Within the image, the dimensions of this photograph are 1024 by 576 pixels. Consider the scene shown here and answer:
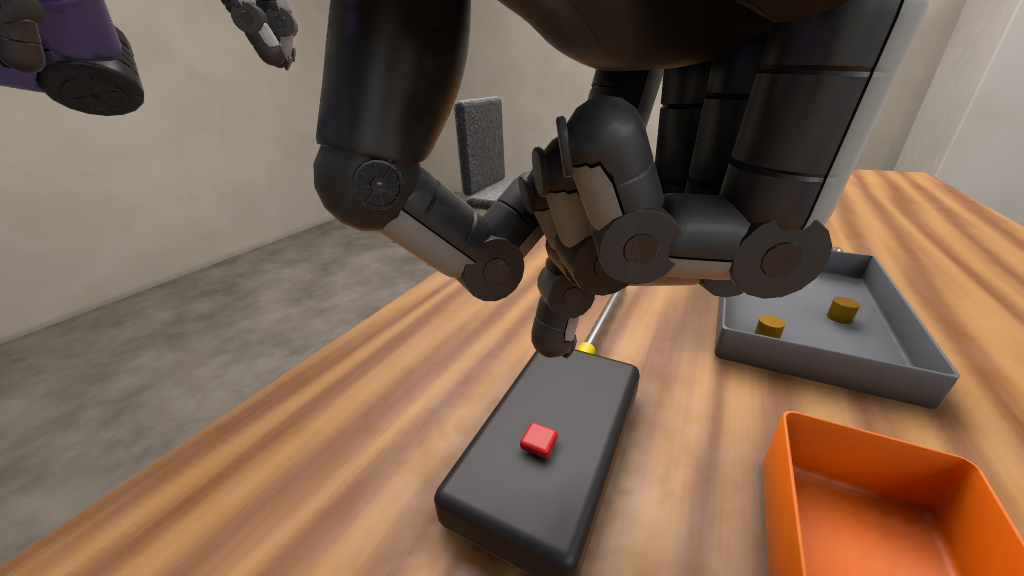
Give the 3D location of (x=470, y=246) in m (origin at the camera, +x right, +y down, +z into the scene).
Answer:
(-0.017, -0.017, 0.158)

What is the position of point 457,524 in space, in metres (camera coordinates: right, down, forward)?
(-0.031, 0.136, 0.221)

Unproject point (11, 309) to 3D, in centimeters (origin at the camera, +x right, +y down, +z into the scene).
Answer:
(-244.9, 10.5, 187.7)

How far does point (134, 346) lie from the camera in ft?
5.926

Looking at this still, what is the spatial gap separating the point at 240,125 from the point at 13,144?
104.5 cm

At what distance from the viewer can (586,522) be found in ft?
0.683

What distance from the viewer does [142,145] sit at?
7.177ft

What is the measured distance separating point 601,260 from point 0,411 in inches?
96.32

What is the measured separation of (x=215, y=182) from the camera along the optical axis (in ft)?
8.340

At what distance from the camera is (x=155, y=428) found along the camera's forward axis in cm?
136.0

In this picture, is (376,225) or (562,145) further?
(376,225)

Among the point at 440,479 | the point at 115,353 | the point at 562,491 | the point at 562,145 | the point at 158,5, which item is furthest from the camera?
the point at 158,5

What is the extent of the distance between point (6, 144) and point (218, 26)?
4.128 ft

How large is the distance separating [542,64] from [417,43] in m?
3.460

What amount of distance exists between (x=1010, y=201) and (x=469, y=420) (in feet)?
9.436

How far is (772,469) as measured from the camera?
0.781 feet

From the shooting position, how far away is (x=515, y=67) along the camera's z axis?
3213mm

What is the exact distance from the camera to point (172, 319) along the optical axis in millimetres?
2007

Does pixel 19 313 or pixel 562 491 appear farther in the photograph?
pixel 19 313

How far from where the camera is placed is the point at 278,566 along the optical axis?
222 mm

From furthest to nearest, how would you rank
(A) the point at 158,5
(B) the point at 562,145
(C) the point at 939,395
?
(A) the point at 158,5
(C) the point at 939,395
(B) the point at 562,145

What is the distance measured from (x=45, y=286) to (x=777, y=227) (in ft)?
10.107

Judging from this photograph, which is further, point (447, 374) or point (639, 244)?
point (447, 374)
